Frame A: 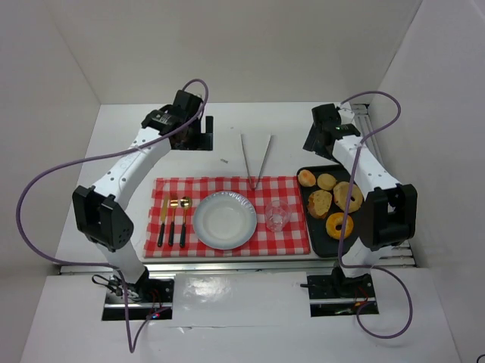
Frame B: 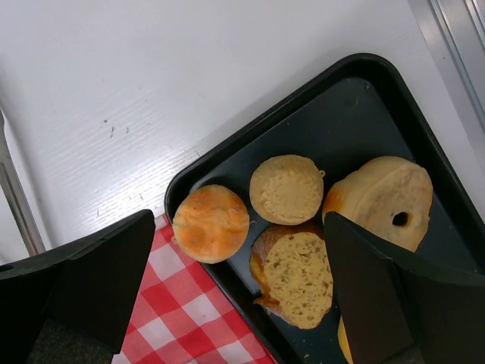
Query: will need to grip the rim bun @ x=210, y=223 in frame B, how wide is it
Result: About 2.6 inches, judging by the image.
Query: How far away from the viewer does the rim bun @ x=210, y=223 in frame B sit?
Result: 9.7 inches.
